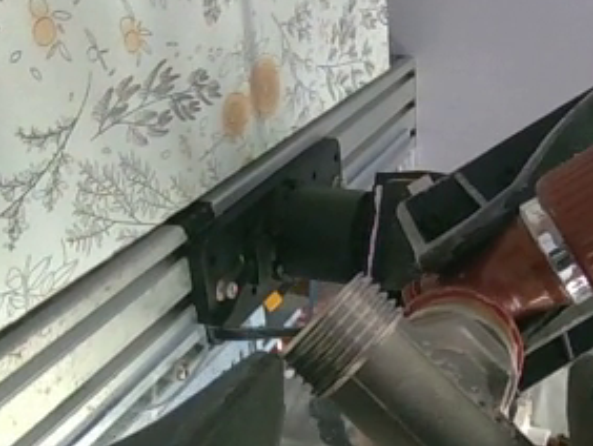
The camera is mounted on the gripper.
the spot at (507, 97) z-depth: 78.0 cm.
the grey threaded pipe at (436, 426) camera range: 12.6 cm.
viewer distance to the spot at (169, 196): 45.1 cm.
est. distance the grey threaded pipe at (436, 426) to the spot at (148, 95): 33.0 cm.
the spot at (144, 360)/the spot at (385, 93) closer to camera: The spot at (144, 360).
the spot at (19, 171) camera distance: 35.6 cm.
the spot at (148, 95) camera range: 42.8 cm.
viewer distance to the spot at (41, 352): 37.6 cm.
